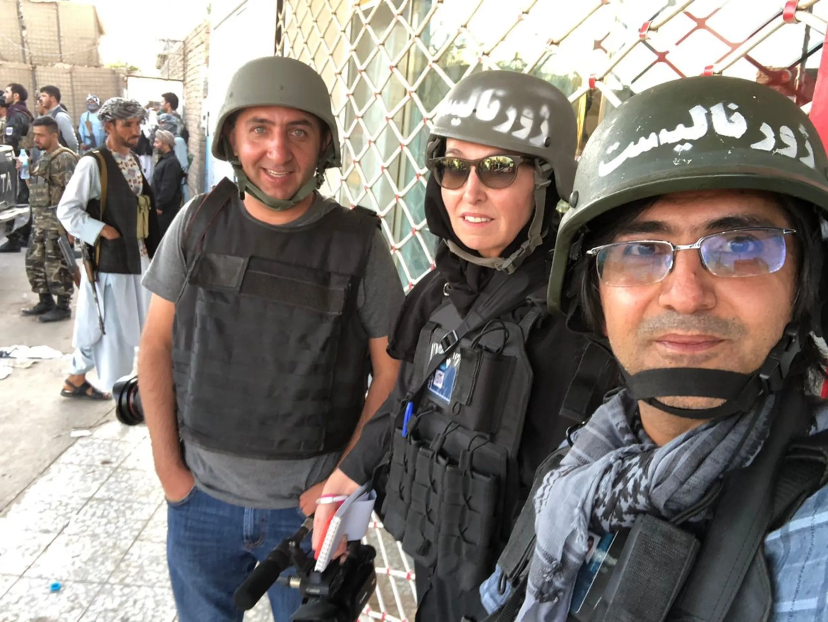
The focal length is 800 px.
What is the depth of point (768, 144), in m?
1.184
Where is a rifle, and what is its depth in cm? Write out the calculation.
Location: (92, 282)
Edges: (82, 241), (104, 334)
Span in the image = √((104 − 82)² + (334 − 241)²) = 96 px
True span ≈ 46.4 cm
Distance from the camera = focal length × true span / span in the image = 800 × 46.4 / 96 = 386.7 cm
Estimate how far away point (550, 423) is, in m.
1.508
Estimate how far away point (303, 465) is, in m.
1.946
